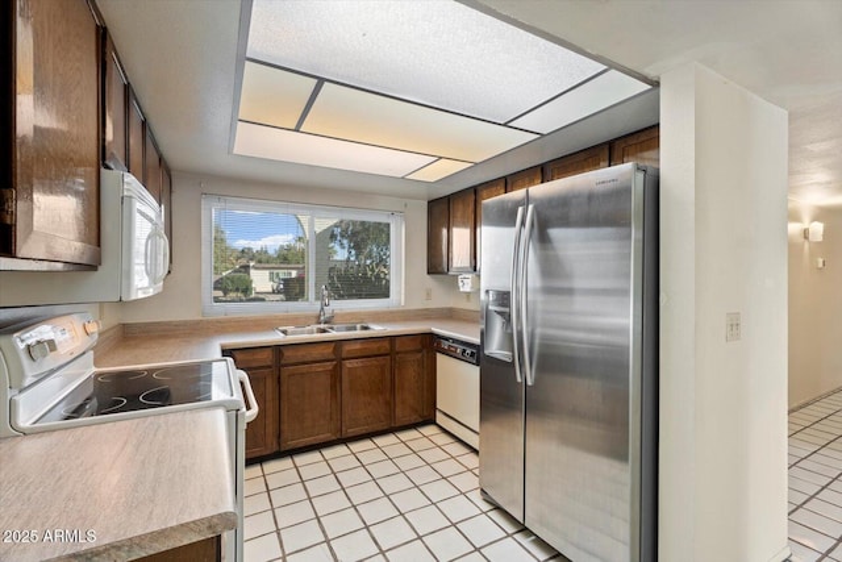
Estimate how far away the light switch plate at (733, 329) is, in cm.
166.0
